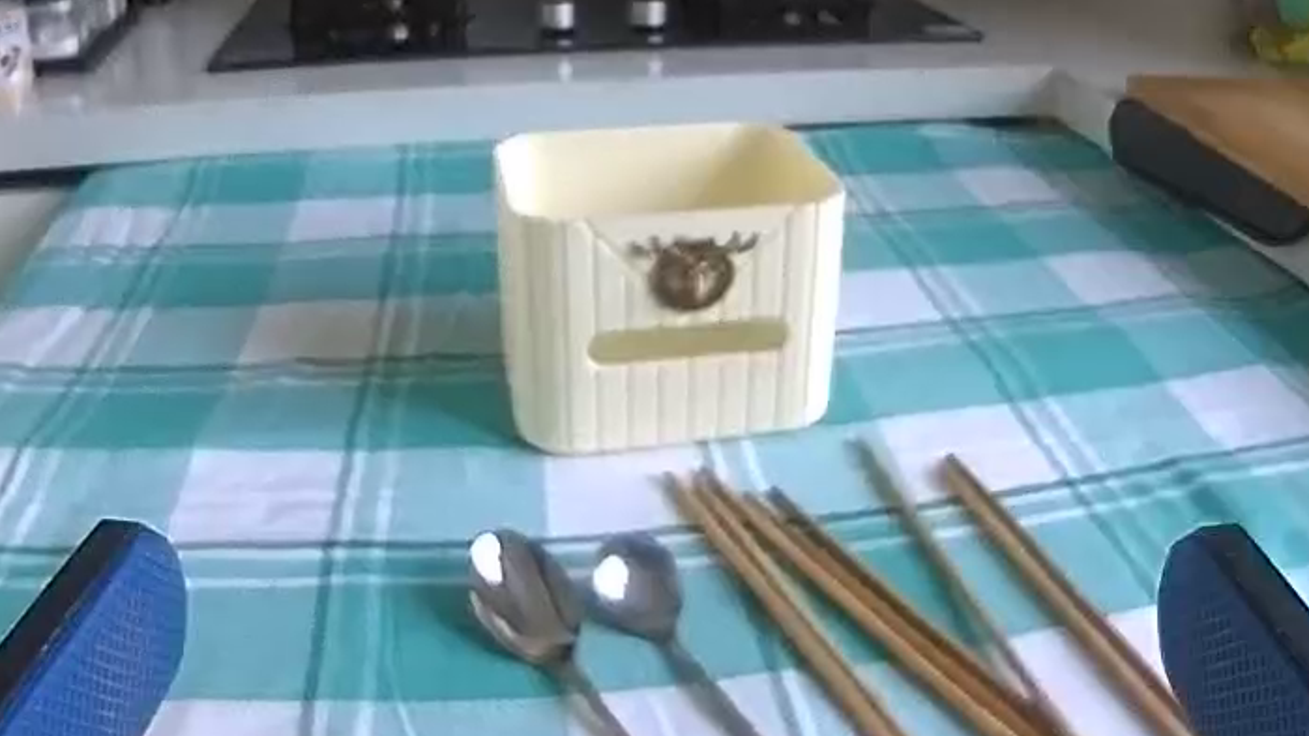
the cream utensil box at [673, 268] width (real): 0.16 meters
